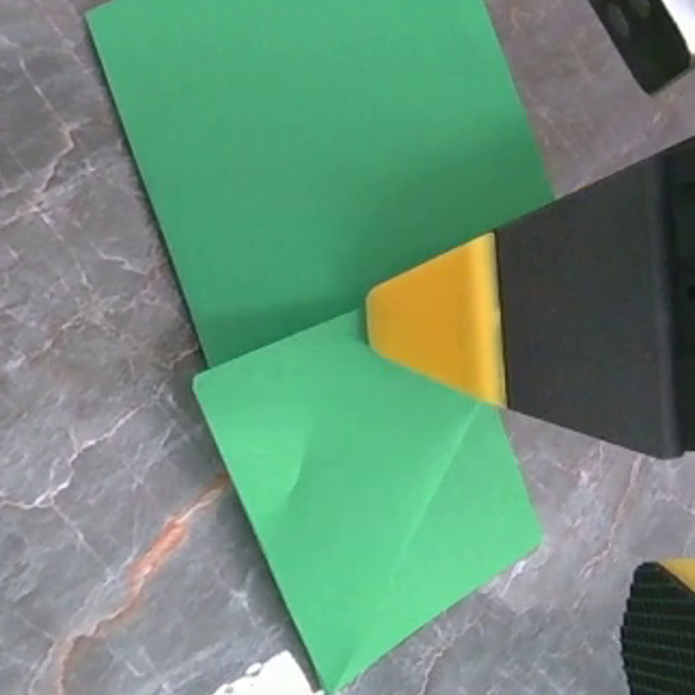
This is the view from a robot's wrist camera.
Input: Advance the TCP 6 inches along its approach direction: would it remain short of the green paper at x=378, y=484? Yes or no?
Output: No.
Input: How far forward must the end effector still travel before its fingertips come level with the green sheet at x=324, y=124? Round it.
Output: 5 inches.
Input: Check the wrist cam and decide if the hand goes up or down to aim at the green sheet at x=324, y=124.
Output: Up.
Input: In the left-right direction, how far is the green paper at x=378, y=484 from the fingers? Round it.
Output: 1 inch right.
